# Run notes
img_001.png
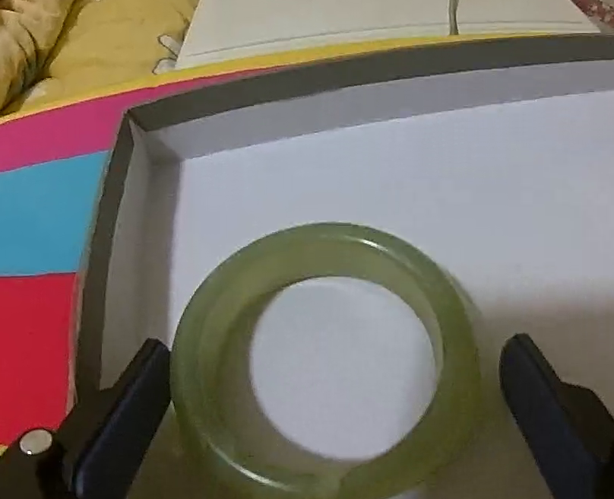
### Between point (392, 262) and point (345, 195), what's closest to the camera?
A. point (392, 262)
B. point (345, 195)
A.

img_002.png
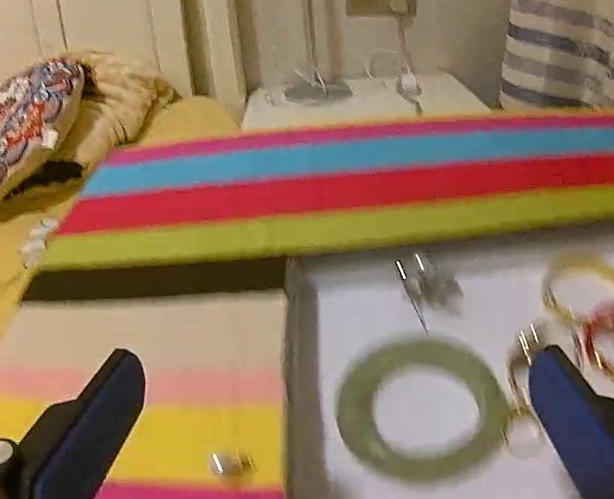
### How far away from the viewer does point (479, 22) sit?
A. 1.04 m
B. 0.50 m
A.

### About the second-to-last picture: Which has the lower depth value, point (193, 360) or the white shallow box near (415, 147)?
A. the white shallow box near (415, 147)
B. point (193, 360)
B.

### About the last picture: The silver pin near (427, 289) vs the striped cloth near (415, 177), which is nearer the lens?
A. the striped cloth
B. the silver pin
B.

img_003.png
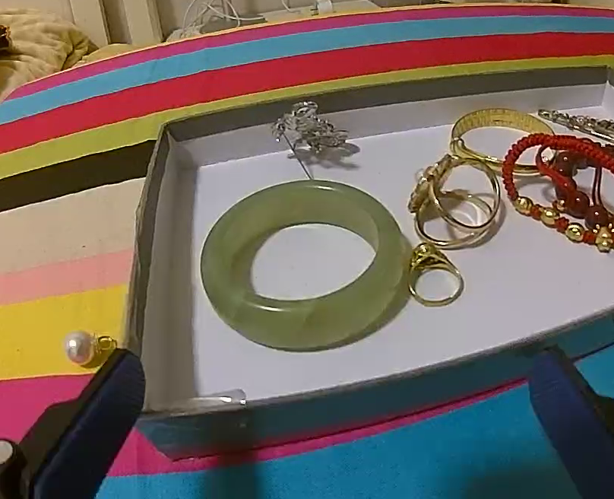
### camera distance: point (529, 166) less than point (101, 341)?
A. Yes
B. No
B.

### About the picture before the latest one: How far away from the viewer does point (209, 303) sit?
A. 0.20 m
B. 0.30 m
B.

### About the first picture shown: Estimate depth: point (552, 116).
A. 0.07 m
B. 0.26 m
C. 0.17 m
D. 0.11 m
C.

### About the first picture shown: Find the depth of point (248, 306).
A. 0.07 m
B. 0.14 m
B.

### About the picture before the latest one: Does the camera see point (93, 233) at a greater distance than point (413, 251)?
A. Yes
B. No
A.

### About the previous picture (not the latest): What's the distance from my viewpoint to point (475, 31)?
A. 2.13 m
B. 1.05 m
B.

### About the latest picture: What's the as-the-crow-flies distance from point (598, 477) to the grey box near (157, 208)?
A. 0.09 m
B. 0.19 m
B.

